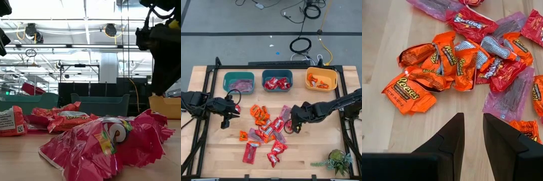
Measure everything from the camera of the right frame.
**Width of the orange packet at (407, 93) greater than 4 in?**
No

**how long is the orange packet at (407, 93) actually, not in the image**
2.8 in

